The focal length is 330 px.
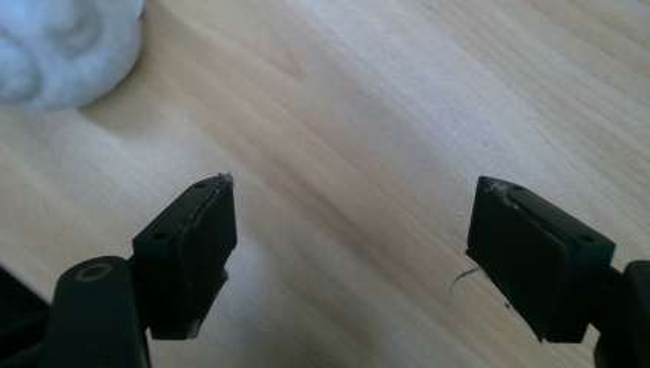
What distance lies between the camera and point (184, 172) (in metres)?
0.133

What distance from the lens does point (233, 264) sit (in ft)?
0.439

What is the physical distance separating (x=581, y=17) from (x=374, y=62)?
0.088 metres

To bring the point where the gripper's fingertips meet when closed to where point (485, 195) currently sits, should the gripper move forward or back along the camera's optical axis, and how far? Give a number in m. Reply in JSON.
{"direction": "back", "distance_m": 0.022}

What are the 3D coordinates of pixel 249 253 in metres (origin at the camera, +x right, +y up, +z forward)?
(-0.030, -0.028, 0.134)

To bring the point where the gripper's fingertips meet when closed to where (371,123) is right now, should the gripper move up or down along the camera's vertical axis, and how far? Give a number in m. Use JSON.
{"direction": "up", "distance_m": 0.033}

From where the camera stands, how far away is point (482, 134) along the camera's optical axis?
13.6cm

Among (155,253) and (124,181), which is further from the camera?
(124,181)

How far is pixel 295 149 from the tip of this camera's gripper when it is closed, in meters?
0.037

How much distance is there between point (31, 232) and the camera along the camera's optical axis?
132mm

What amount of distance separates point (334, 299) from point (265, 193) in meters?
0.051

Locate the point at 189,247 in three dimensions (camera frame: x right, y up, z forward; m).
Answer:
(-0.028, -0.013, 0.070)

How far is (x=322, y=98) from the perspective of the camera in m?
0.134

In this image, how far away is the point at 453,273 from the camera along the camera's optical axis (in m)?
0.136

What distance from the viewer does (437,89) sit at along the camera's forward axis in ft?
0.443

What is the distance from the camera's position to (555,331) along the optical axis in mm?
70

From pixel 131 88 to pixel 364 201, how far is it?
104 millimetres

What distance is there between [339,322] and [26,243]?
129mm

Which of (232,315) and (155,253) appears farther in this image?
(232,315)

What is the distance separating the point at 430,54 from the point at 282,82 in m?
0.061

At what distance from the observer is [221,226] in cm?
8.9

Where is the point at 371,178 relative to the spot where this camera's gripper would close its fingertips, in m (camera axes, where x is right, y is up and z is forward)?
(0.010, 0.011, 0.023)

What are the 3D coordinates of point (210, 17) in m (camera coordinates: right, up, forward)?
(-0.045, 0.067, 0.133)

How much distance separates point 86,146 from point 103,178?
0.047 ft

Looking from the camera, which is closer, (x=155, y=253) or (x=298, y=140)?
(x=155, y=253)
